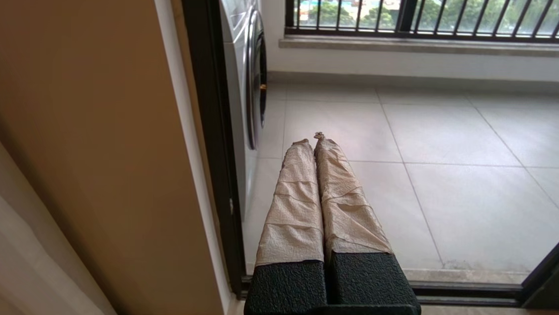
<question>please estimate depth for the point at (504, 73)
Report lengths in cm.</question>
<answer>Roughly 219.0 cm.</answer>
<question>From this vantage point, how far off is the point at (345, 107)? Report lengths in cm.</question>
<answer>Roughly 201.5 cm.</answer>
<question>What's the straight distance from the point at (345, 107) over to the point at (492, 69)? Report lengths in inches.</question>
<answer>Roughly 43.0 in.</answer>
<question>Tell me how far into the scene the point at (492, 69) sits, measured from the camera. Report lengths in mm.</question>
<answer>Roughly 2182 mm.</answer>
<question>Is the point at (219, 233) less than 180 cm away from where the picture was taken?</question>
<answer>Yes.</answer>
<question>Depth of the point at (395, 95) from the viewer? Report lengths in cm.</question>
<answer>Roughly 211.5 cm.</answer>
